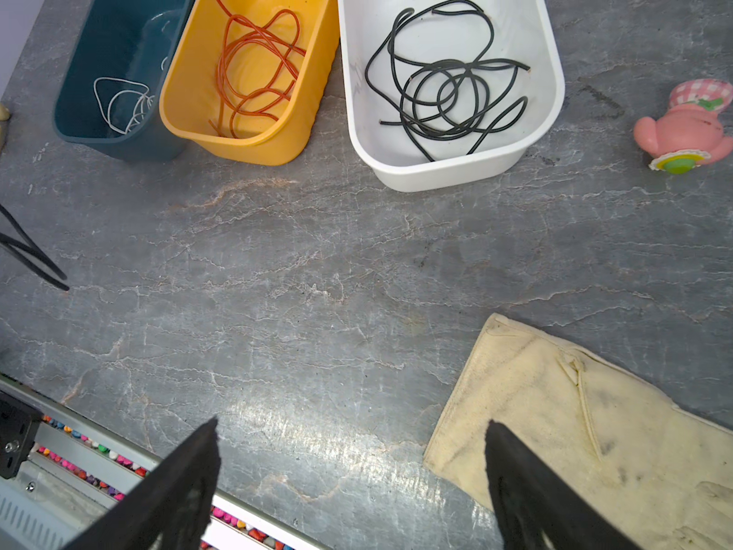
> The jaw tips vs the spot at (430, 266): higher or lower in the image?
lower
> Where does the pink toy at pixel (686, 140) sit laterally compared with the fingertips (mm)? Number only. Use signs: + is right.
+250
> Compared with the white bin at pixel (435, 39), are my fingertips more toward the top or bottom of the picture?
bottom
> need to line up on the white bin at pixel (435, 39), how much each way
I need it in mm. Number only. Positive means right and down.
+95, -141
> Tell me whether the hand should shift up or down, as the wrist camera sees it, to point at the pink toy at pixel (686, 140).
up
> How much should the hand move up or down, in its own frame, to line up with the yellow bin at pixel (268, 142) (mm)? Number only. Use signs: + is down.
-53
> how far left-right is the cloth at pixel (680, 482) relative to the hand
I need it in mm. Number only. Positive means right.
+224
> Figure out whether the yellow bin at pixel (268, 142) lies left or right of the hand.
left
